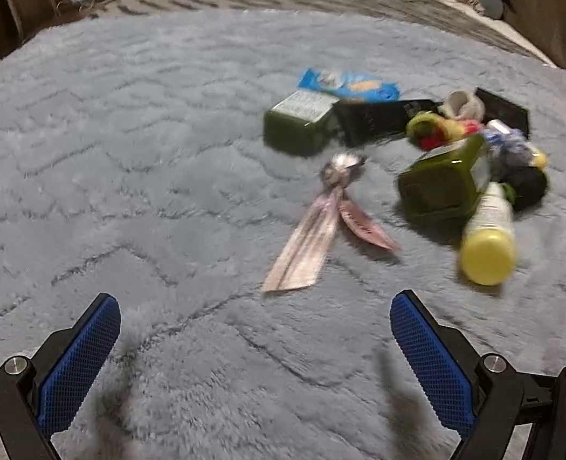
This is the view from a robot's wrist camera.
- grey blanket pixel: 42,177
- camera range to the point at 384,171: 22 centimetres.
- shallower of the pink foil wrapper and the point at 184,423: The point at 184,423.
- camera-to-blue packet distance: 29 centimetres.
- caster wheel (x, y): Not in frame.
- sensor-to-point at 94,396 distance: 11 centimetres.
